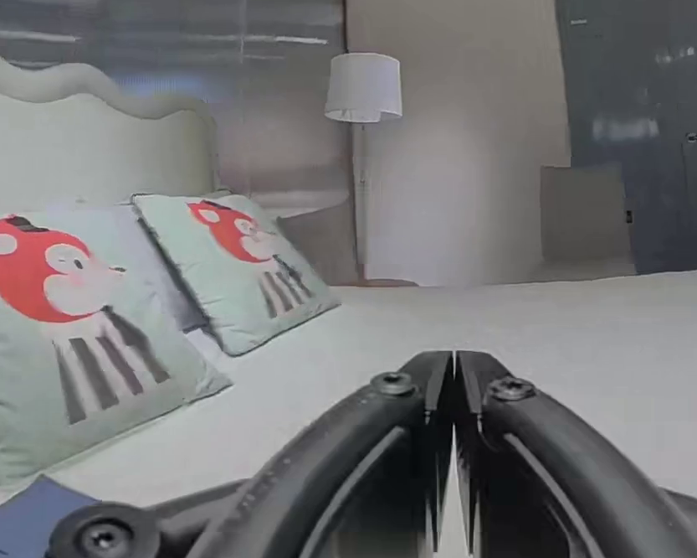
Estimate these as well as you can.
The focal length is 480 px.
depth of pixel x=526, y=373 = 0.707 meters.
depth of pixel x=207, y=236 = 1.029 meters.
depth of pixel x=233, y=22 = 1.776 meters.
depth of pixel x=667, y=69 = 2.189 meters.
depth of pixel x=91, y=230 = 0.751 meters.
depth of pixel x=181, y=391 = 0.691 meters.
